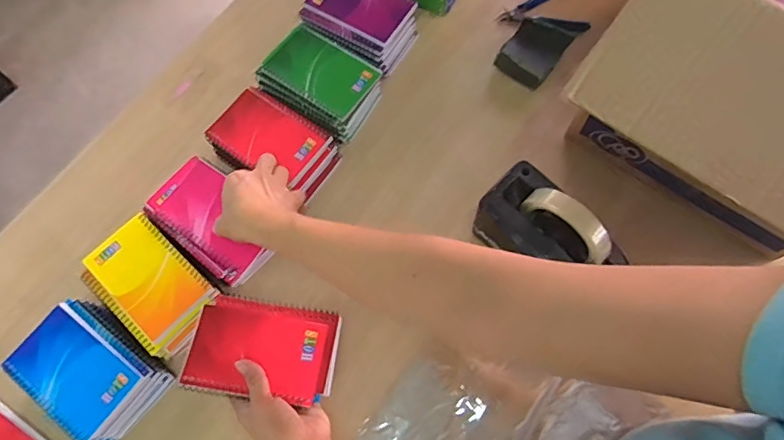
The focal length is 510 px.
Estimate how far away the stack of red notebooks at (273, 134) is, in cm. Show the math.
Edges: (221, 113), (326, 179)
Physical span ≈ 15.8 cm
Span in the image = sqrt((326 - 221)^2 + (179 - 113)^2) = 124 px
Depth = focal length * physical span / span in the image = 510 * 15.8 / 124 = 65.0 cm
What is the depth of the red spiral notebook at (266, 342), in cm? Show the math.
Edges: (192, 339), (335, 362)
Physical span ≈ 14.7 cm
Span in the image = sqrt((335 - 192)^2 + (362 - 339)^2) = 145 px
Depth = focal length * physical span / span in the image = 510 * 14.7 / 145 = 51.7 cm
